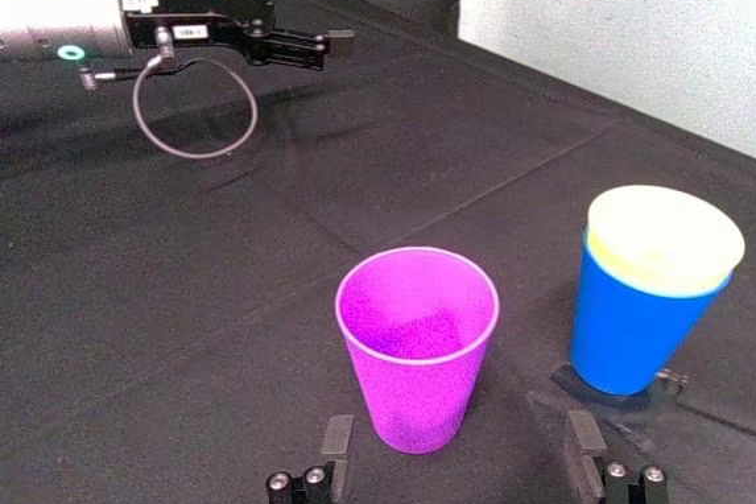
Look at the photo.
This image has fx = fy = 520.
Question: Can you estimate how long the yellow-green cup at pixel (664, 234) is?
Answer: 0.102 m

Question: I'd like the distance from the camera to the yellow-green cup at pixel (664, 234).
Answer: 0.222 m

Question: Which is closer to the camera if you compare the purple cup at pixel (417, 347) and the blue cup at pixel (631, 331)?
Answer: the blue cup

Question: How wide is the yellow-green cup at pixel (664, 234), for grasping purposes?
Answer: 0.057 m

